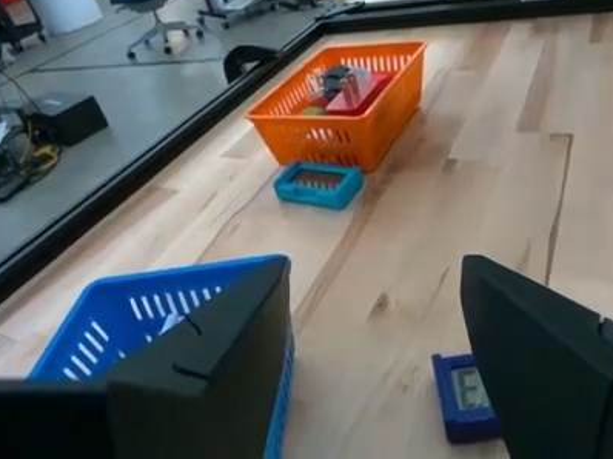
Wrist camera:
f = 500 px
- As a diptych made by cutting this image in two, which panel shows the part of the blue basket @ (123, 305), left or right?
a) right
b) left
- b) left
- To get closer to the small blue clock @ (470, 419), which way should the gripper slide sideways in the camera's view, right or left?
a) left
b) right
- b) right
